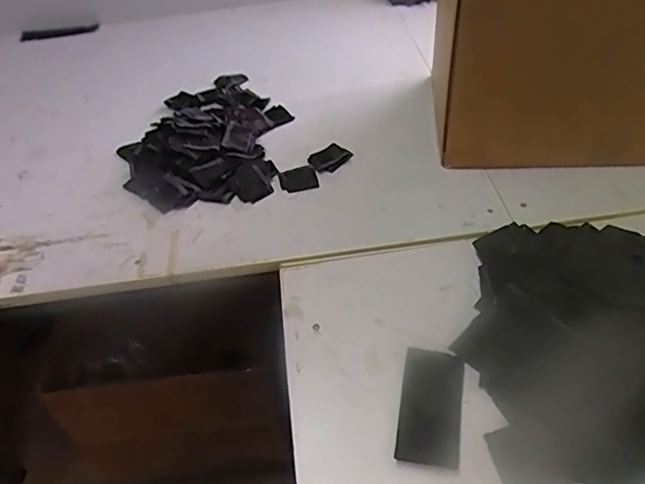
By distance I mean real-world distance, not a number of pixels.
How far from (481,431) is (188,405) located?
1.941ft

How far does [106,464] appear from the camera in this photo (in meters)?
1.037

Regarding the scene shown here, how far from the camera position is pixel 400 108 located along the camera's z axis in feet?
2.897

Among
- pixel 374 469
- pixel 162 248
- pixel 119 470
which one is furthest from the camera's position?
pixel 119 470

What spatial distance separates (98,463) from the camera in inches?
41.65

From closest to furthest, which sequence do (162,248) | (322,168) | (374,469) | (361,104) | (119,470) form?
(374,469) → (162,248) → (322,168) → (361,104) → (119,470)

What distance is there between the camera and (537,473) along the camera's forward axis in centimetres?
43.3

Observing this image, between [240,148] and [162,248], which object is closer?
[162,248]

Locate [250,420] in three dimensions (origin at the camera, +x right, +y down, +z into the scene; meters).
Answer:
(-0.130, 0.324, 0.938)

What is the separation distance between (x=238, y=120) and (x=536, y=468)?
2.141 feet

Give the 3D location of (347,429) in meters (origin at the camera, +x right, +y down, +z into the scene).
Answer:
(0.023, 0.172, 0.473)

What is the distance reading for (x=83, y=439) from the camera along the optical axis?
93.5 centimetres

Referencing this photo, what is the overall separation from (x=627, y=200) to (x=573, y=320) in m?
0.282

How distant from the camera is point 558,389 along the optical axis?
0.468 meters

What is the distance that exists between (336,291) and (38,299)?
38.8 centimetres

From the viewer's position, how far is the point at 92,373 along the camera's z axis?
0.935m

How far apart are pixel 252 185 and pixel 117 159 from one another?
1.046 ft

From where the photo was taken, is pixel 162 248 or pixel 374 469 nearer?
pixel 374 469

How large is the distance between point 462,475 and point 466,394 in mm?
77

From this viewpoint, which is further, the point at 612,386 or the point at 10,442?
the point at 10,442

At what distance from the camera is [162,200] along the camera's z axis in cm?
77.0

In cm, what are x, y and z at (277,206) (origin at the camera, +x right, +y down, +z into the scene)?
(-6.4, -5.1, 73.1)

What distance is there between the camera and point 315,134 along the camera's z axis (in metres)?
0.850
